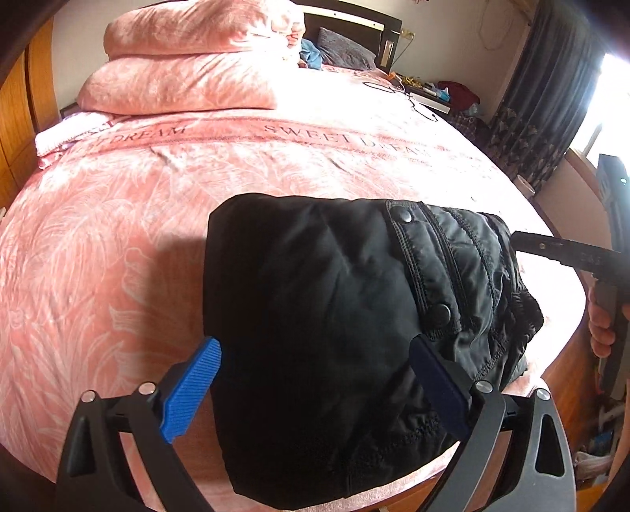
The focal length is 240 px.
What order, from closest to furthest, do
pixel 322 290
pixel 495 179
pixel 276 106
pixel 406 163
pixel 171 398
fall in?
pixel 171 398 < pixel 322 290 < pixel 406 163 < pixel 276 106 < pixel 495 179

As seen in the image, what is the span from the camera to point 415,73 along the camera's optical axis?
4.682 feet

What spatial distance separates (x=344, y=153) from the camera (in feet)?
1.378

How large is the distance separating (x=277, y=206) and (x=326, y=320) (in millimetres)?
99

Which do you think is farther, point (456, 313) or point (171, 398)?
point (456, 313)

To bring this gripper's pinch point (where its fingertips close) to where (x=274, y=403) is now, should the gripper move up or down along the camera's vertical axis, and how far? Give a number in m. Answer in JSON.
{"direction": "down", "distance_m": 0.045}

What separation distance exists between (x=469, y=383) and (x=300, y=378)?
3.59 inches

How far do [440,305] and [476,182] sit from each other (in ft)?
1.855

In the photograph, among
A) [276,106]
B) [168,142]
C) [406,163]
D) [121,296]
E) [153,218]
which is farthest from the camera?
[276,106]

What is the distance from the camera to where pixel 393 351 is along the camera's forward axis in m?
0.134

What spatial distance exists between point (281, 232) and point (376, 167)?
12.65 inches

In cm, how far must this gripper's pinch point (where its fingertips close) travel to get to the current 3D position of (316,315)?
1.3

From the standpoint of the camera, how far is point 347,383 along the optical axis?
12.5 centimetres

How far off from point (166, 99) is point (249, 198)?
1.651 ft

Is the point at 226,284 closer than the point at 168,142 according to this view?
Yes

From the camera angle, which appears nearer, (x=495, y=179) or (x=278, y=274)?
(x=278, y=274)

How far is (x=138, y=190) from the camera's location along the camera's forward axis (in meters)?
0.278

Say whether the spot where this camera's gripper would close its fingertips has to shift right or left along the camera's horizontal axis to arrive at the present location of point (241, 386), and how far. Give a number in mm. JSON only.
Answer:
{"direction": "left", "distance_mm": 45}

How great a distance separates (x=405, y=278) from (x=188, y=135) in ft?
1.545

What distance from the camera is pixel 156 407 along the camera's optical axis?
0.057m

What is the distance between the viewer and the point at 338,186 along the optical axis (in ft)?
1.166

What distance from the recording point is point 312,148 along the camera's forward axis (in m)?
0.409

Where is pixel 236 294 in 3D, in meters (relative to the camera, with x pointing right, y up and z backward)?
(-0.053, -0.018, -0.159)

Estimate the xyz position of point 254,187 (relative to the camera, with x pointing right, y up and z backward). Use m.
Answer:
(-0.083, 0.111, -0.315)

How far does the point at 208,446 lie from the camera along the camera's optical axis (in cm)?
14.1

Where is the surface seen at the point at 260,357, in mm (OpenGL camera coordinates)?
(-33, -54, -138)

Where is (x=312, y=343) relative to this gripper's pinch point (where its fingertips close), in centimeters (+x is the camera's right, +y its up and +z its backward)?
(-0.1, -0.9, -0.5)
